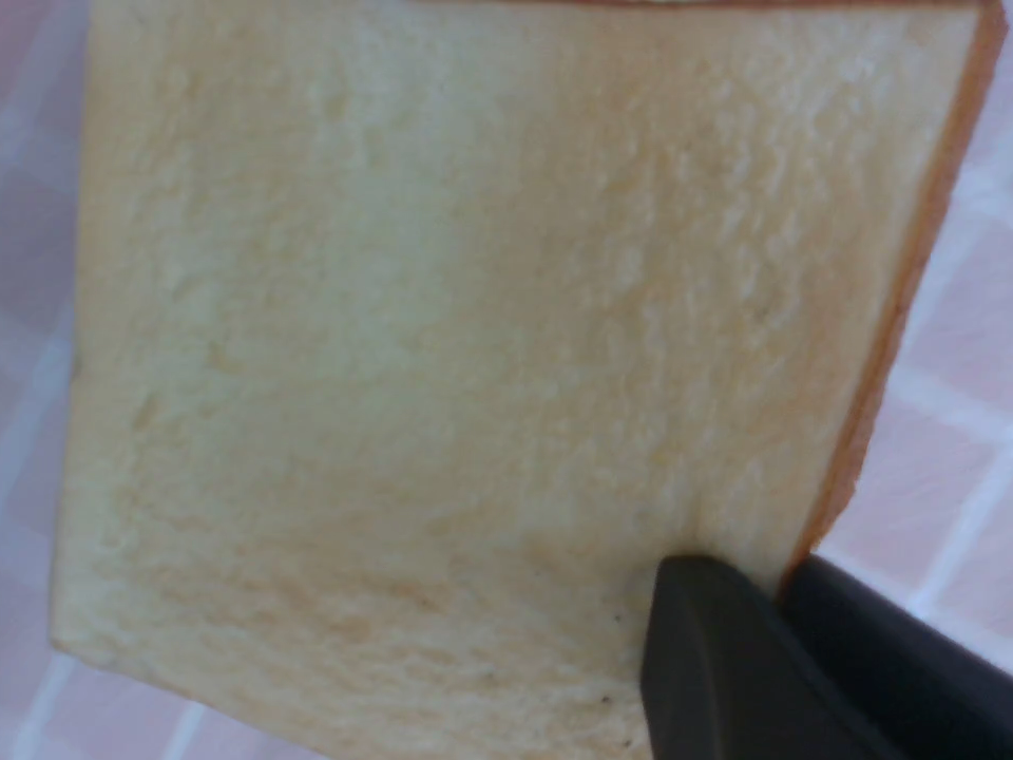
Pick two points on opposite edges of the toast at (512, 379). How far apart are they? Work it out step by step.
True size ≈ 9.6 cm
Opposite edges: (73, 379), (884, 379)
Size in pixels = 884 − 73 = 811 px
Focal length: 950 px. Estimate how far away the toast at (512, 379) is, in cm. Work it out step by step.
Depth = focal length × true size ÷ size in pixels = 950 × 9.6 ÷ 811 = 11.2 cm
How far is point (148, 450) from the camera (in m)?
0.12
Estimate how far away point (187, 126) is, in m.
0.12
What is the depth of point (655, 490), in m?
0.11
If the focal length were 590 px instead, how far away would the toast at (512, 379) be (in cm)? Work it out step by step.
Depth = focal length × true size ÷ size in pixels = 590 × 9.6 ÷ 811 = 7.0 cm
